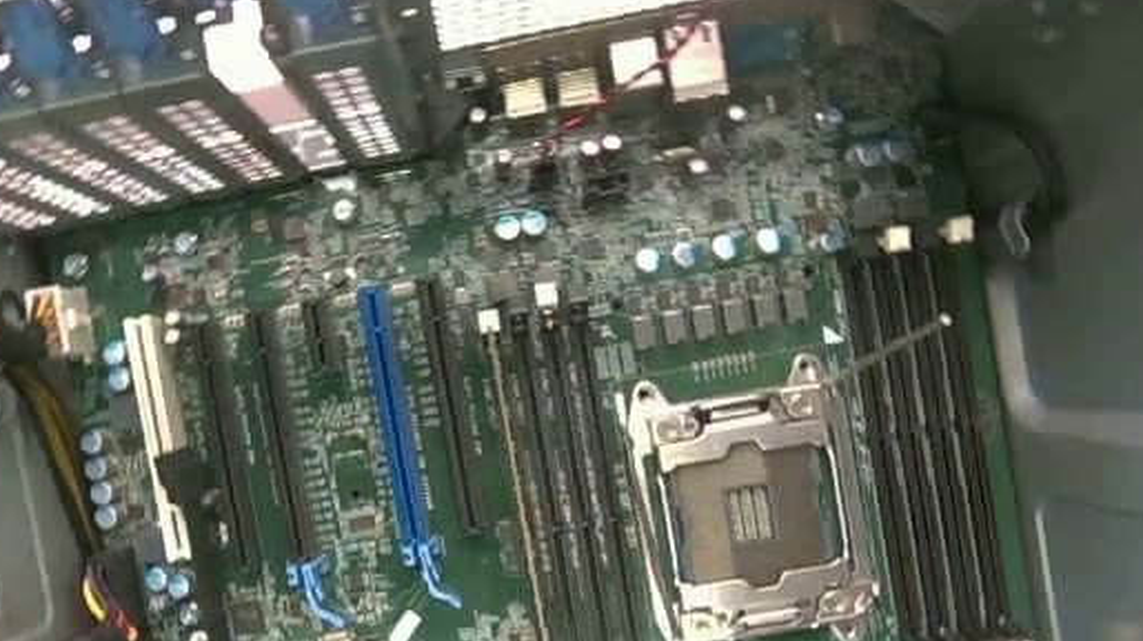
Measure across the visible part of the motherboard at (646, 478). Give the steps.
Physical size ≈ 30.6 cm
Opposite edges: (139, 556), (1001, 424)
Size in pixels = sqrt((1001 - 139)^2 + (556 - 424)^2) = 872 px
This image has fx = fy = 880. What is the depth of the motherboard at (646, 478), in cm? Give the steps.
Distance = focal length * physical size / size in pixels = 880 * 30.6 / 872 = 30.9 cm
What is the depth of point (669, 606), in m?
0.303
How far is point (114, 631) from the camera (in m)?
0.266
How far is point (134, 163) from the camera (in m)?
0.257
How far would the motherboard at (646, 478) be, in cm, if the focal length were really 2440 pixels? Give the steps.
Distance = focal length * physical size / size in pixels = 2440 * 30.6 / 872 = 85.6 cm
